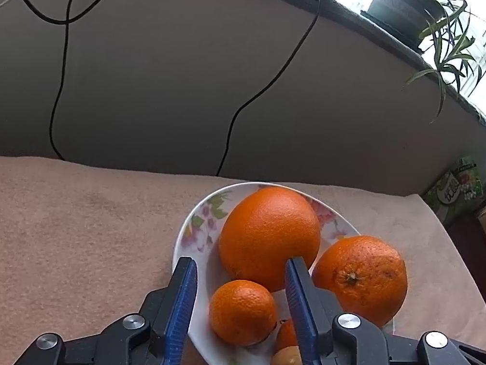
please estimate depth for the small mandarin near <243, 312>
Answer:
Relative to the camera, the small mandarin near <243, 312> sits at a depth of 14.1 cm.
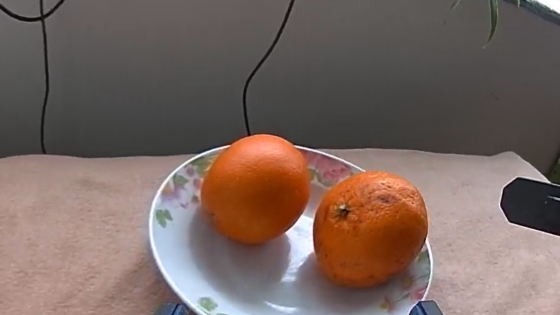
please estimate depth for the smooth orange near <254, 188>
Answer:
Relative to the camera, the smooth orange near <254, 188> sits at a depth of 24.5 cm.
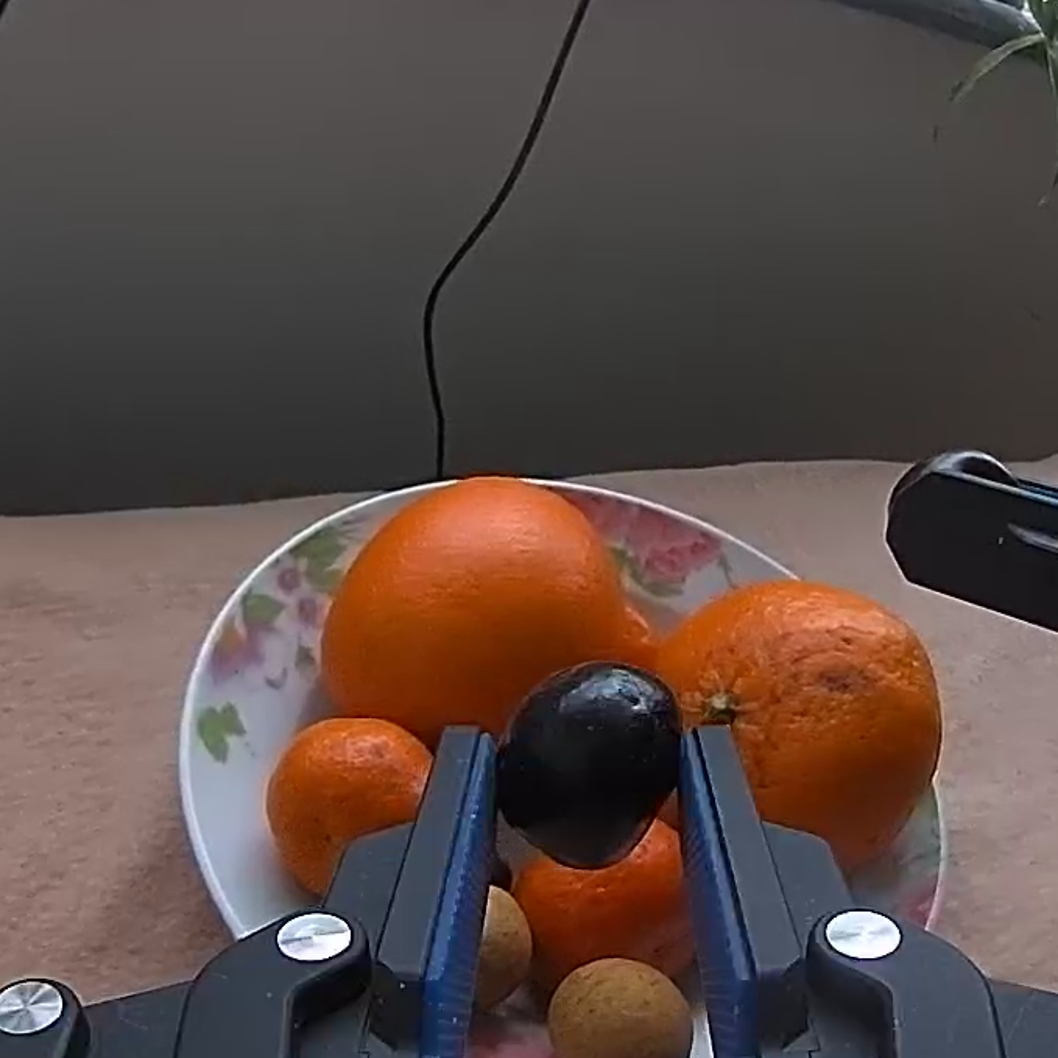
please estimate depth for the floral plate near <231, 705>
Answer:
Relative to the camera, the floral plate near <231, 705> sits at a depth of 19.8 cm.
